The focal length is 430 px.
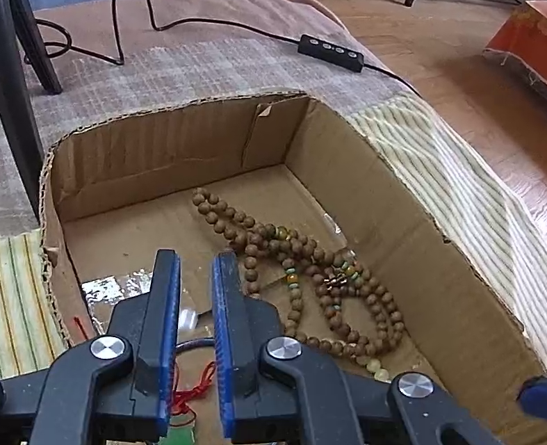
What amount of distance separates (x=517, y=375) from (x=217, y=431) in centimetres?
15.3

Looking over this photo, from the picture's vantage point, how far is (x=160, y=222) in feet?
0.774

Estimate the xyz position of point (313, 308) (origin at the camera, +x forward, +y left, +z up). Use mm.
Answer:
(235, -23, -48)

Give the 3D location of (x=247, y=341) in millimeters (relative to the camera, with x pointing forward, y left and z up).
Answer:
(87, 5, -25)

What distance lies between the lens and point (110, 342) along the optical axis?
0.079 meters

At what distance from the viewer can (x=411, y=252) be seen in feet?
0.762

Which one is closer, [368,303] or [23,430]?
[23,430]

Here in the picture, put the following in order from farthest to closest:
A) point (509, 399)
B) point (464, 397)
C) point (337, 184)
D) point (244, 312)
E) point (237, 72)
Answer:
point (237, 72) → point (337, 184) → point (464, 397) → point (509, 399) → point (244, 312)

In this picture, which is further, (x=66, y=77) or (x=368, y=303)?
(x=66, y=77)

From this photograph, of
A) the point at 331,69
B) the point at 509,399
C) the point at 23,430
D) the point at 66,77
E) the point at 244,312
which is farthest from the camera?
the point at 331,69

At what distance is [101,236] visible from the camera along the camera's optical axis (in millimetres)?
219

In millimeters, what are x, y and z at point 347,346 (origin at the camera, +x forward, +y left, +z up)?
(222, -41, -67)

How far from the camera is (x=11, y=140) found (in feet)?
0.630

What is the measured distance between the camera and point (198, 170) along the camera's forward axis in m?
0.252

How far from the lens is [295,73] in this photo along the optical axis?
0.381 metres

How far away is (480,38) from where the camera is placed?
1.599 m

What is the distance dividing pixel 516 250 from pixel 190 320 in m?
0.265

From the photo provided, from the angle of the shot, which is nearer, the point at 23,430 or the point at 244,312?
the point at 23,430

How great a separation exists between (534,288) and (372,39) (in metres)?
1.133

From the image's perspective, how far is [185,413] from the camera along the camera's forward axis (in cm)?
18.2

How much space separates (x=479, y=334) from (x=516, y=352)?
25mm

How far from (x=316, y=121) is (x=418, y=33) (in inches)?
54.30

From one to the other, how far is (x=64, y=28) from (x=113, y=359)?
359mm
